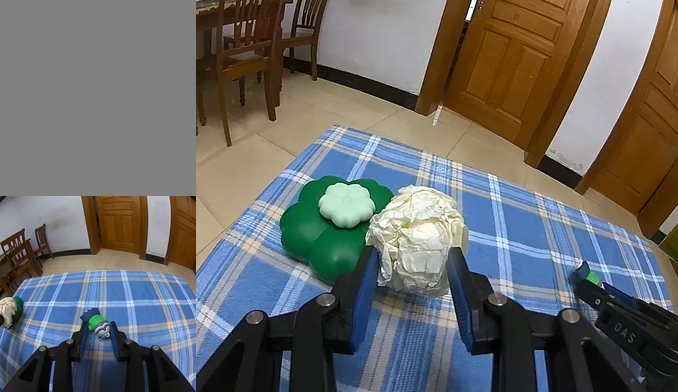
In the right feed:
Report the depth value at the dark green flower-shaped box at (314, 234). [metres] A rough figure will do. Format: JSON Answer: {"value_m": 0.14}
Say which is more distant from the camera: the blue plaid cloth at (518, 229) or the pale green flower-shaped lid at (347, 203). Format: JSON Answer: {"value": "blue plaid cloth"}
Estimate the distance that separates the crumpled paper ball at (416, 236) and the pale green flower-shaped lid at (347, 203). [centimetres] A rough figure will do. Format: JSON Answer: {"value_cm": 7}
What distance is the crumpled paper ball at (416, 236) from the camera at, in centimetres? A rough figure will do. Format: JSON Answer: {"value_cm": 11}
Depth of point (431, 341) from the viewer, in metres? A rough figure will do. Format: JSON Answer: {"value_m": 0.14}
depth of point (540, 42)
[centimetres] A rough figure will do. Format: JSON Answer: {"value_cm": 138}
